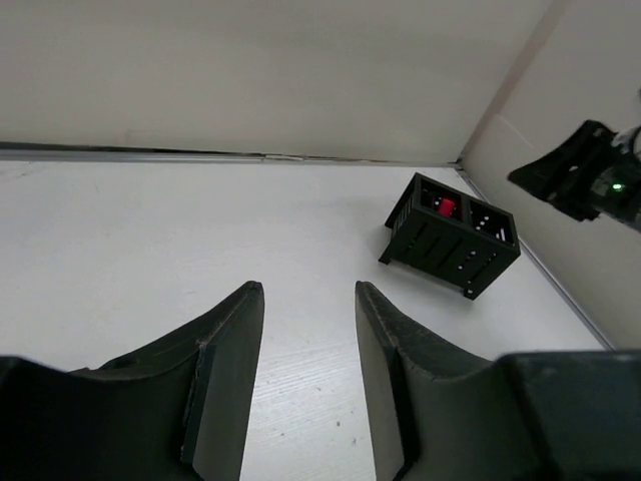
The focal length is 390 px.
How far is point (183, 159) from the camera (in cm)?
70.3
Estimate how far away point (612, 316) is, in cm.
77.4
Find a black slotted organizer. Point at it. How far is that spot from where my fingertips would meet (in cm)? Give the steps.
Where the fingertips would meet: at (307, 288), depth ≈ 14.9 cm
Black slotted organizer: at (453, 235), depth ≈ 61.5 cm
Ahead = object depth - fingertip depth = 61.5 - 14.9 = 46.6 cm
Right of the fingertips ≈ 21.0 cm
Down from the fingertips ≈ -3.2 cm
Distance = √(ahead² + right² + down²) = √(46.6² + 21.0² + (-3.2)²) = 51.2 cm
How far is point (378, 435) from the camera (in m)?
0.100
